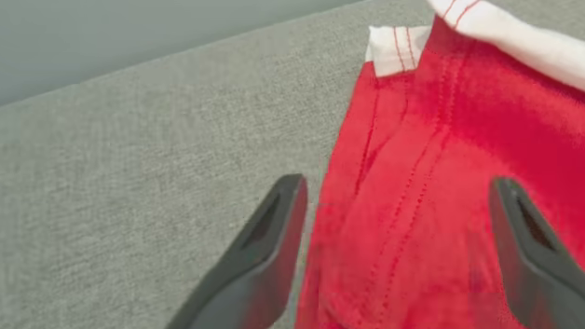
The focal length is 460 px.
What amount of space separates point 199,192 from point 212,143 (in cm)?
2.2

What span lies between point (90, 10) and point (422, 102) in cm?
40.6

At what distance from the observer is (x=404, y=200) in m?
0.137

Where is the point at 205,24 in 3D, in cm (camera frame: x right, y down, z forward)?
(-9.0, -14.9, 50.8)

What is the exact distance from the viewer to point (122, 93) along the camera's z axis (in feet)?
0.692

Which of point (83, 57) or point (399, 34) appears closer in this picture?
point (399, 34)

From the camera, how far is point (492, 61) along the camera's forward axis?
14.5 cm

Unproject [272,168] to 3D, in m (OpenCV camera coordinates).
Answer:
(-0.006, 0.001, 0.168)

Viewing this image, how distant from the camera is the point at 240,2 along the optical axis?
1.625ft

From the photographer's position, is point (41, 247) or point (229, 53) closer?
point (41, 247)

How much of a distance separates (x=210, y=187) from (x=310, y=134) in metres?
0.041

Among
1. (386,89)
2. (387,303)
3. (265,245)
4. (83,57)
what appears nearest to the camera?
(265,245)

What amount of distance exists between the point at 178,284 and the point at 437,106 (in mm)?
107

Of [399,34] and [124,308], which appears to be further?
[399,34]

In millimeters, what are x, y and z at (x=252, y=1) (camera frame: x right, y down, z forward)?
(-40, -173, 496)

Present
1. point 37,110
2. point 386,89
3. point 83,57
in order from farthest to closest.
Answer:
point 83,57 → point 37,110 → point 386,89

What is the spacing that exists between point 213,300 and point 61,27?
0.481m

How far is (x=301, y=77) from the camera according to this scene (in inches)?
7.75

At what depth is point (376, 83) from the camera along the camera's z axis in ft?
0.604

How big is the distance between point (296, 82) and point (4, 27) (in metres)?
0.394

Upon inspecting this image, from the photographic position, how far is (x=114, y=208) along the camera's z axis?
0.171 meters

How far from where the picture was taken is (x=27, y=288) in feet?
0.522

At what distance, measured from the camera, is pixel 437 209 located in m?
0.133
